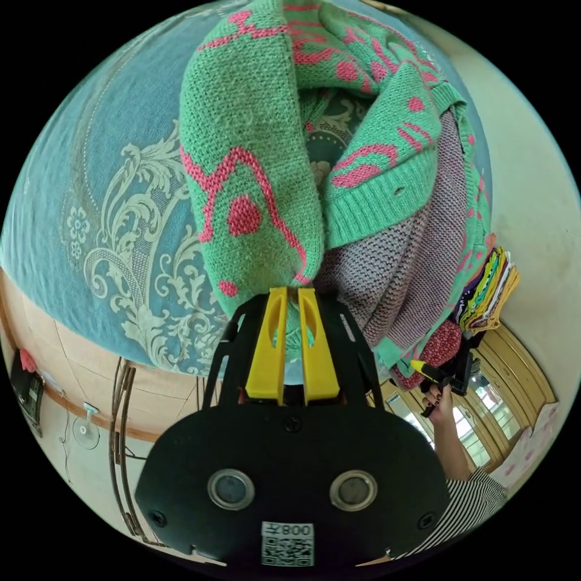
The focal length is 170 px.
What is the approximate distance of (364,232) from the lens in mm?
175

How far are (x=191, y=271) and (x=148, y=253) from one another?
6.2 cm

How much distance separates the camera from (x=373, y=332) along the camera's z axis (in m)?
0.268

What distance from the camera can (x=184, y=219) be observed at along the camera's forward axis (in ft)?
0.516

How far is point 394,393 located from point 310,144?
2306 millimetres

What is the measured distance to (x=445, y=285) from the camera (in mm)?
315

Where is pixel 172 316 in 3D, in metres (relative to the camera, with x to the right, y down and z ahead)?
(-0.178, 0.031, 0.213)

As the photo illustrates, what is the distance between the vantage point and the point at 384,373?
0.748 m

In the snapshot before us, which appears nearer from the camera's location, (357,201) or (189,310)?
(357,201)

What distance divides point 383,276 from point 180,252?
0.821ft

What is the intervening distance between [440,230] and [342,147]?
27.2 cm

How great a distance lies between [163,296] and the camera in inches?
7.57

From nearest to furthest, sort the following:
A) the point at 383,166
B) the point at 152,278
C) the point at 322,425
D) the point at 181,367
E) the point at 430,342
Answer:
the point at 322,425
the point at 383,166
the point at 152,278
the point at 181,367
the point at 430,342

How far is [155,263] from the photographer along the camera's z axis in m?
0.168

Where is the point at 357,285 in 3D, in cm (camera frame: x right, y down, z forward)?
(8.6, -1.4, 21.8)

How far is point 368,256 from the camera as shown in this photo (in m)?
0.195

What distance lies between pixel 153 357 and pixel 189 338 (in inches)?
3.43

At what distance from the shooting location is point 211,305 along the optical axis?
0.229 metres

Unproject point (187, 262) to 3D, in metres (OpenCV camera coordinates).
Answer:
(-0.131, -0.041, 0.186)

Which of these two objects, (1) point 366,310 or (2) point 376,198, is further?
(1) point 366,310

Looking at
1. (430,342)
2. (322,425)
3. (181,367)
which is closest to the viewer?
(322,425)

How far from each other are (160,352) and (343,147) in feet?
1.361
